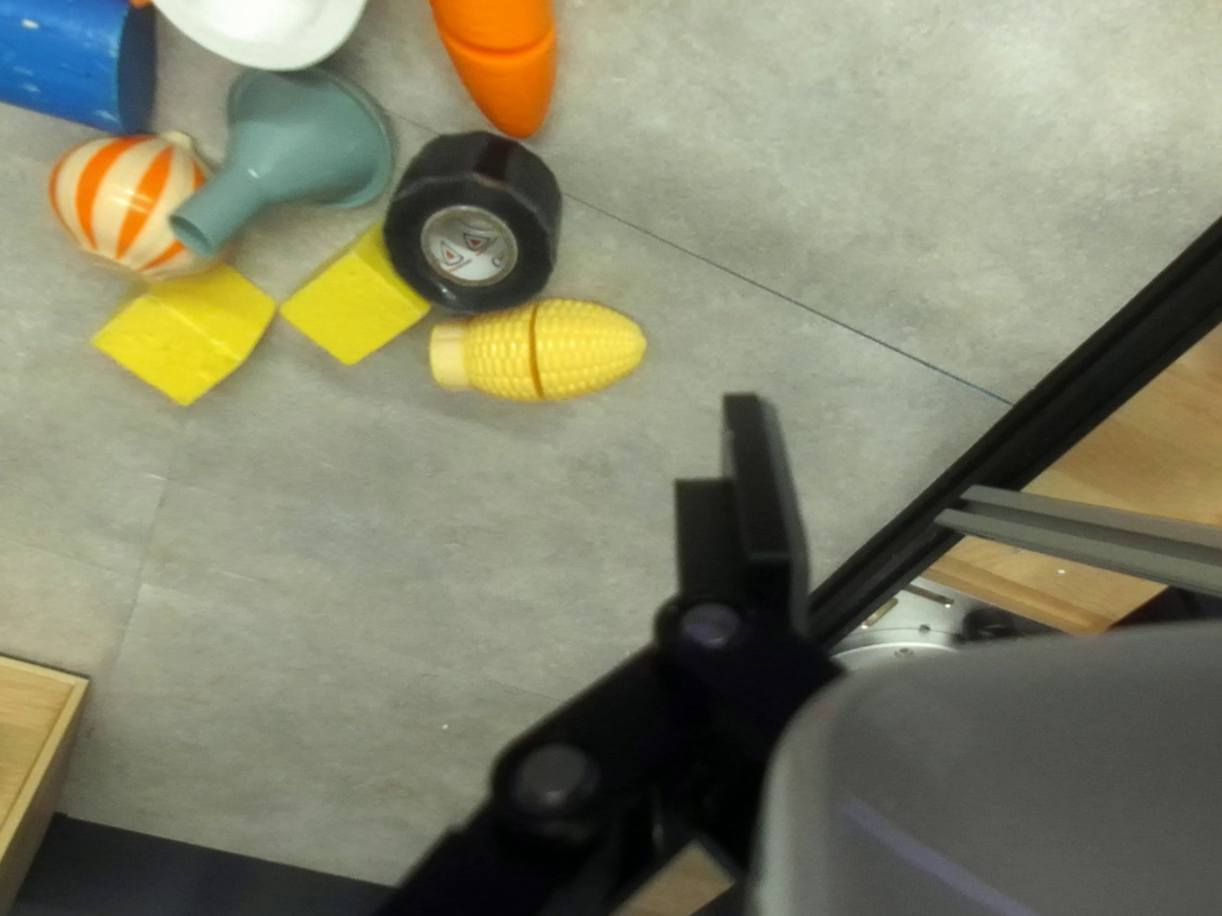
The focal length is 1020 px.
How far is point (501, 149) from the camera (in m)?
0.332
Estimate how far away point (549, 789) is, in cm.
9.3
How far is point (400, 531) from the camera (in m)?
0.494
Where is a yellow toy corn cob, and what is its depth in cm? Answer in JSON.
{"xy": [546, 349], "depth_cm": 36.7}
